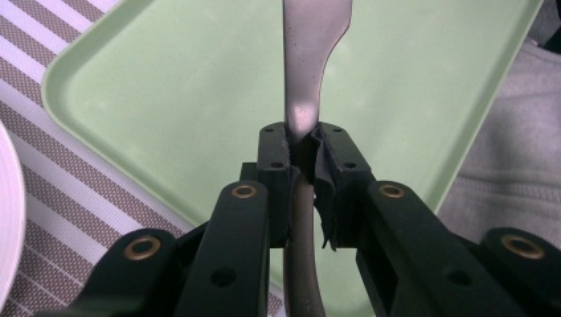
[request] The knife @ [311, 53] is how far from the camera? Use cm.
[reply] The camera is 9.7 cm from the knife @ [311, 53].
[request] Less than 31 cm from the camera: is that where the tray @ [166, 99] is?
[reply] Yes.
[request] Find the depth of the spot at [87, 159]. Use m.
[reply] Approximately 0.185 m.
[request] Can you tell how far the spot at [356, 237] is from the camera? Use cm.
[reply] Roughly 8.5 cm from the viewpoint.
